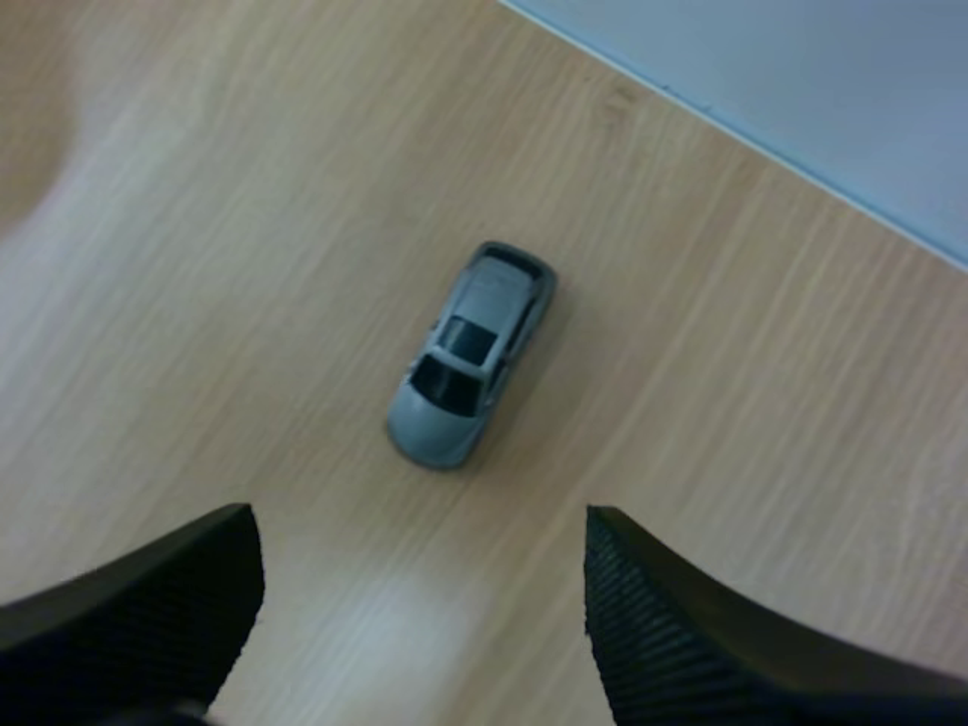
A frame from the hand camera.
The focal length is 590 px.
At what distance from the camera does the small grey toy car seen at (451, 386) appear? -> 15.7 cm
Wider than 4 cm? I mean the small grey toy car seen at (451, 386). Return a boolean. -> False
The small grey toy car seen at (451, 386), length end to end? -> 6.5 cm
